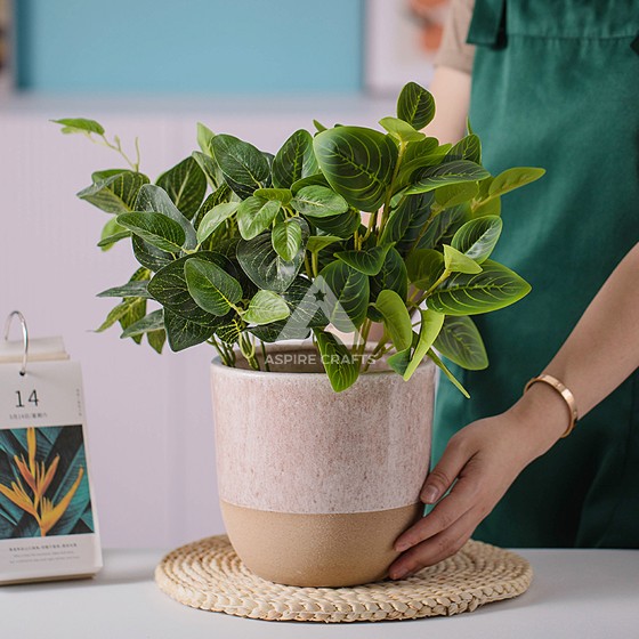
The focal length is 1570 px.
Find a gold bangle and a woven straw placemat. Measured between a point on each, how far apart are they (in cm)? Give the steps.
Gold bangle: pixel (564, 394), depth ≈ 131.9 cm
Woven straw placemat: pixel (371, 600), depth ≈ 115.1 cm
Difference in the image plane ≈ 22.0 cm
Depth difference = 131.9 − 115.1 = 16.8 cm
Total distance = √(difference in the image plane² + depth difference²) = √(22.0² + 16.8²) = 27.7 cm
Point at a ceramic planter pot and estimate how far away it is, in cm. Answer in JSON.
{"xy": [318, 467], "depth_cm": 114.8}
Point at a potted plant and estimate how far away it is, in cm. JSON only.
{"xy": [323, 296], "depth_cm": 111.2}
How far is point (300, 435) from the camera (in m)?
1.148
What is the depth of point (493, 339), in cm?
164.9
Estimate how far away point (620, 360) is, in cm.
135.5
